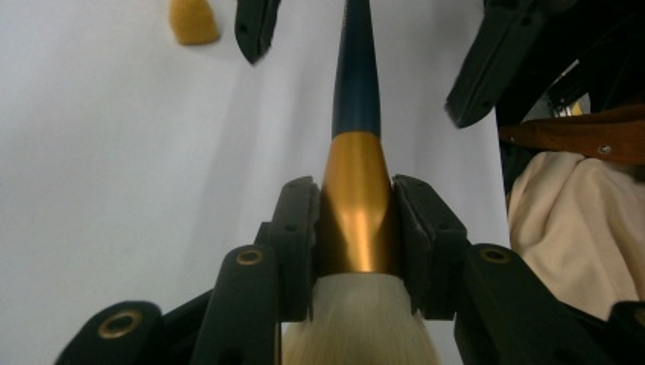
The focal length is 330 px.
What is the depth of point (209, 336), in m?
0.048
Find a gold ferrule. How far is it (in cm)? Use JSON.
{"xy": [356, 230], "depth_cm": 7.9}
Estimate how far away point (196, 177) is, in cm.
17.9
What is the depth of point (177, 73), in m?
0.207
